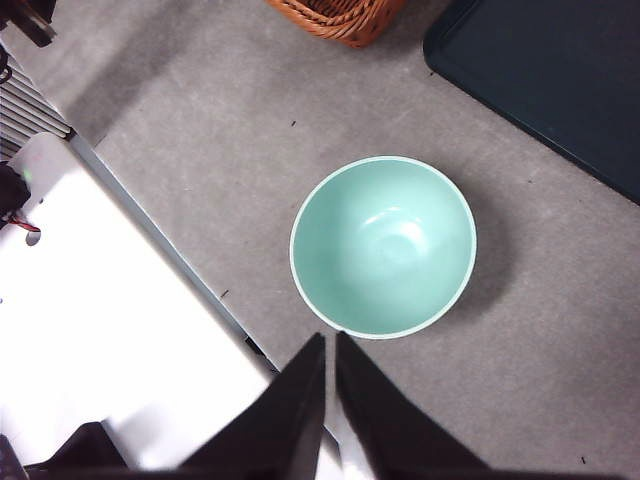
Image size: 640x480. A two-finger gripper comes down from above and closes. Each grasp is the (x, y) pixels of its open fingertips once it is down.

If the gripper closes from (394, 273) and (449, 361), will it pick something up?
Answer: Yes

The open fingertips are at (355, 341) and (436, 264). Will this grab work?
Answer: No

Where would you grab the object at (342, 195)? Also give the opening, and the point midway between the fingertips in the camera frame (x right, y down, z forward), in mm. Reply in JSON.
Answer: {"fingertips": [[374, 250], [375, 152]], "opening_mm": 75, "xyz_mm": [34, -28, 324]}

